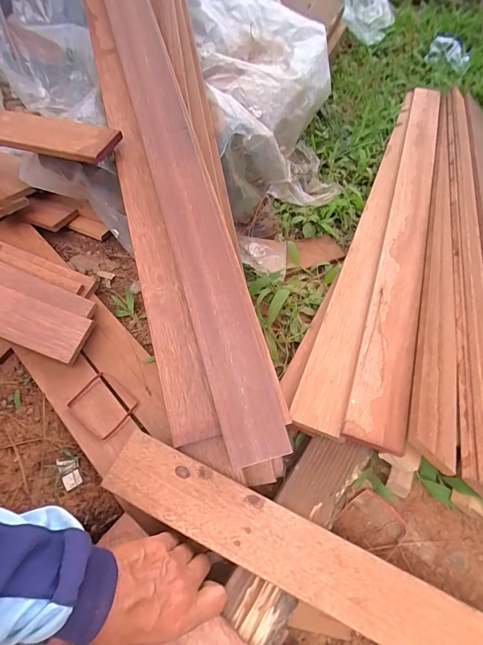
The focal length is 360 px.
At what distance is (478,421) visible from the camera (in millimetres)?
389

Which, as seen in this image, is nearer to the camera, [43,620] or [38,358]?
[43,620]

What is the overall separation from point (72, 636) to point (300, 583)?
0.20m

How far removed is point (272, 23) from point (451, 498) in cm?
82.5

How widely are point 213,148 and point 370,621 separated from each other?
60.3 centimetres

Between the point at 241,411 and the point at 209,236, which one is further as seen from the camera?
the point at 209,236

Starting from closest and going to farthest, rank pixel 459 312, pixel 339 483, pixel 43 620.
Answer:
pixel 43 620 → pixel 339 483 → pixel 459 312

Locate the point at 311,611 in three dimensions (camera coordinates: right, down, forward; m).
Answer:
(0.072, 0.299, 0.377)

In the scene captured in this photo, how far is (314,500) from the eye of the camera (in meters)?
0.39

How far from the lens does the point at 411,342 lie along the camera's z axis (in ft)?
1.47

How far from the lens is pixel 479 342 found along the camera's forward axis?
455mm

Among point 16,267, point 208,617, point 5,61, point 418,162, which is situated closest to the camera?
point 208,617

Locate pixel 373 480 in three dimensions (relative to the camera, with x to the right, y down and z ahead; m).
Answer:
(0.157, 0.187, 0.430)

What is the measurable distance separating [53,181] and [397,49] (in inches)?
42.03

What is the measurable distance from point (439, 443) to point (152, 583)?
0.960 ft

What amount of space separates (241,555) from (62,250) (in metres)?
0.55

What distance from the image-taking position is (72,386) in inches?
18.89

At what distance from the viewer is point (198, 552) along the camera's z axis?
1.200 feet

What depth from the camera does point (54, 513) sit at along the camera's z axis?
277 mm

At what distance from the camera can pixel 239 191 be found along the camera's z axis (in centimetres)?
62.2

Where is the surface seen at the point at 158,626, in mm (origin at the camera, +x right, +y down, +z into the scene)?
(-67, 244, 292)

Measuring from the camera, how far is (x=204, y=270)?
0.43 metres

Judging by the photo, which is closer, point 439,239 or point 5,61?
point 439,239
